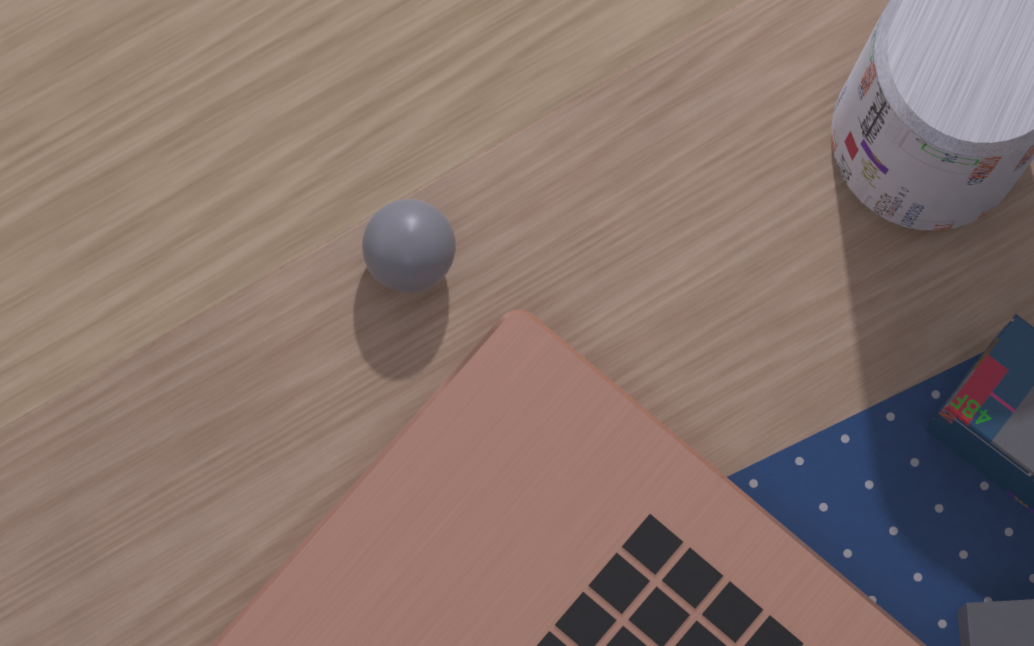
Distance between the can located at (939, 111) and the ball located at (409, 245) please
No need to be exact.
0.2 metres

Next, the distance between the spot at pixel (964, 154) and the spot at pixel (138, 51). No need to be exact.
1.0 metres

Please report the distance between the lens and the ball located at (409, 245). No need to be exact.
1.3 metres

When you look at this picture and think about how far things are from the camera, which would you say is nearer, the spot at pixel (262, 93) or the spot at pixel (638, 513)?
the spot at pixel (638, 513)

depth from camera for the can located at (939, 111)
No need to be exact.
1.2 metres

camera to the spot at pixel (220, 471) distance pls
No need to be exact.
1.3 metres

